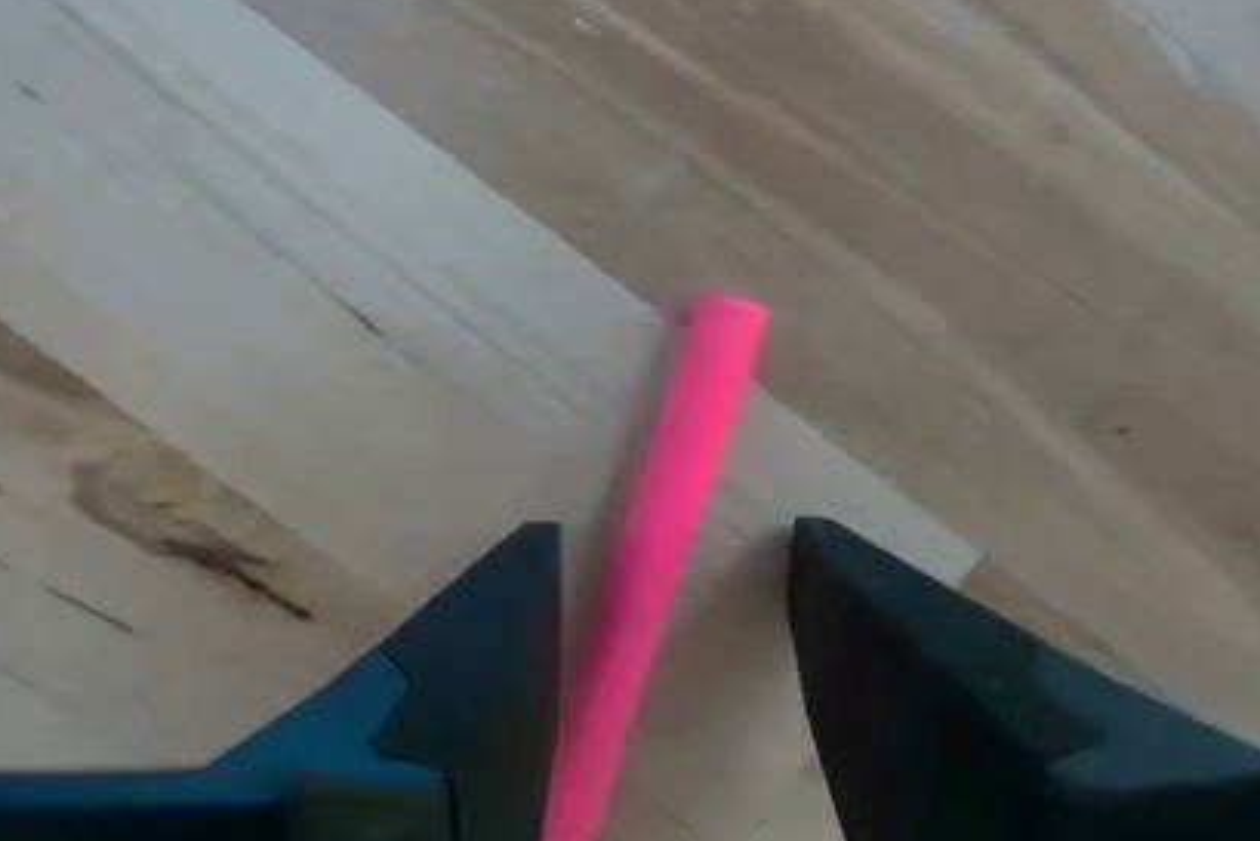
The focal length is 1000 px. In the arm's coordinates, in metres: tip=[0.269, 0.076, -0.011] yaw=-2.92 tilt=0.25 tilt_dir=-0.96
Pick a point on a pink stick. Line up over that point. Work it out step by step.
Pink stick: at (654, 528)
Spot straight below the gripper: (692, 558)
Error right in the picture ≈ -0.004 m
Error up in the picture ≈ 0.004 m
Picture right, in the arm's axes = (cos(yaw), sin(yaw)) = (cos(-2.92), sin(-2.92)) = (-0.976, -0.220)
Picture up, in the arm's axes = (-sin(yaw), cos(yaw)) = (0.220, -0.976)
Move = error right × picture right + error up × picture up = -0.004 × (-0.976, -0.220) + 0.004 × (0.220, -0.976) = (0.005, -0.003) m
New position = tip + move = (0.269, 0.076) + (0.005, -0.003) = (0.274, 0.073) m
Distance to move = √(0.005² + (-0.003)²) = 0.006 m
Lined up before the move (within 0.02 m)? 0.006 < 0.02, so yes
